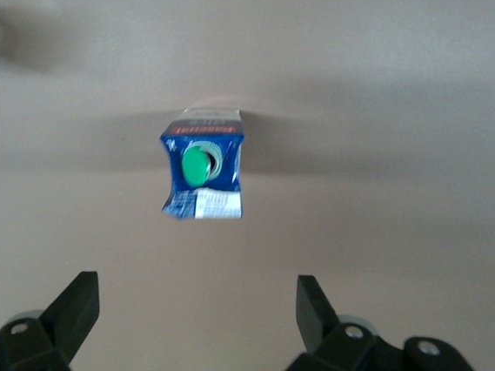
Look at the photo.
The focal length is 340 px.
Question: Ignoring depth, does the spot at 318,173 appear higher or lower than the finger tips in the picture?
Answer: In the picture, the spot at 318,173 appears higher than the finger tips.

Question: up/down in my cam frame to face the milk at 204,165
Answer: Go up to aim at the milk at 204,165.

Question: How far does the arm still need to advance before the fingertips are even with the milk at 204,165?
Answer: 112 millimetres.

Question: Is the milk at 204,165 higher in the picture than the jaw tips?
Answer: Yes.

